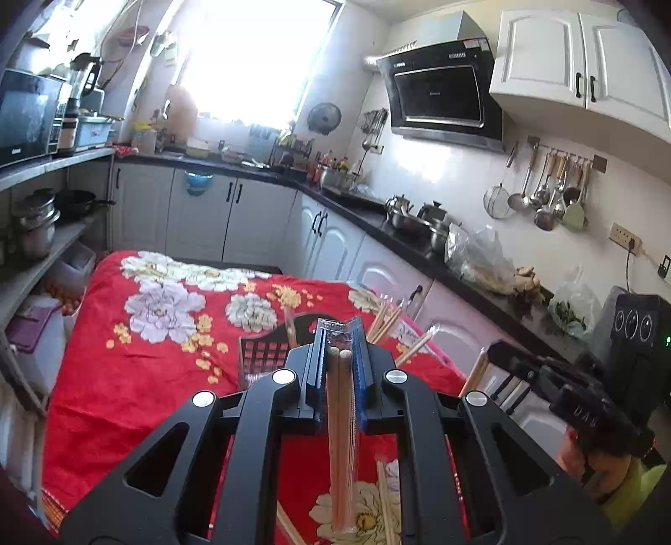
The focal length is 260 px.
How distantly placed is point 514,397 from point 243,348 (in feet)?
2.005

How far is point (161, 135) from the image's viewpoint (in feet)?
4.495

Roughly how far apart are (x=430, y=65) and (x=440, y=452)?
5.170 ft

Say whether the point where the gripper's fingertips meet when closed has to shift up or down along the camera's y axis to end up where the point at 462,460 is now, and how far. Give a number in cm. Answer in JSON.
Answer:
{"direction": "down", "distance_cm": 1.9}

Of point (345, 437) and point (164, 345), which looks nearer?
point (345, 437)

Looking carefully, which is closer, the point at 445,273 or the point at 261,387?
the point at 261,387

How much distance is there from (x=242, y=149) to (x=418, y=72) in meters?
1.431

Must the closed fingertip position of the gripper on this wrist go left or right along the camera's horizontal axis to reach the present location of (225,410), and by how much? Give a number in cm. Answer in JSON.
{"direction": "left", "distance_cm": 3.5}

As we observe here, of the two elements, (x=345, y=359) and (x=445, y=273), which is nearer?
(x=345, y=359)

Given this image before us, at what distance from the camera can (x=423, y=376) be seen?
465mm

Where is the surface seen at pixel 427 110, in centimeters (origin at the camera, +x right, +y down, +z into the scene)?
(55.5, -94.0, 126.7)

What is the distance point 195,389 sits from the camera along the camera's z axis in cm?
29.6

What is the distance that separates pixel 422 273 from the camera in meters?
0.771

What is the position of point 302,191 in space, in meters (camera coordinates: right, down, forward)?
(-0.210, -0.483, 1.600)

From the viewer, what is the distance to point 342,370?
0.103 metres

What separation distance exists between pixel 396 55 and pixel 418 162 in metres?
0.727

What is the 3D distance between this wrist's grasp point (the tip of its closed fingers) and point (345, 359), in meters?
0.029

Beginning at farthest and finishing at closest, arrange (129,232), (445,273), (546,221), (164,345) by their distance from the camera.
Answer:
(129,232) > (546,221) > (445,273) > (164,345)

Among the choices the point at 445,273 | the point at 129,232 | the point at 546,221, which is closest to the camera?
the point at 445,273

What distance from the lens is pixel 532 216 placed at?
0.891 m

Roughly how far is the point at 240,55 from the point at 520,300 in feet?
8.097

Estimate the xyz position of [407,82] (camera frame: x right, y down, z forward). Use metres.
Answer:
(0.449, -1.147, 1.259)

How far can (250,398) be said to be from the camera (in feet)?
0.223

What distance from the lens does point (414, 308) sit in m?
0.787

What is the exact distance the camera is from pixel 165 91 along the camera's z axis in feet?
4.307

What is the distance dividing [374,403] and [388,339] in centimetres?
52.9

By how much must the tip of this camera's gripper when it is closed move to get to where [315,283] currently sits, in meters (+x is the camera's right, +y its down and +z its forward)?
(-0.052, 0.009, 0.569)
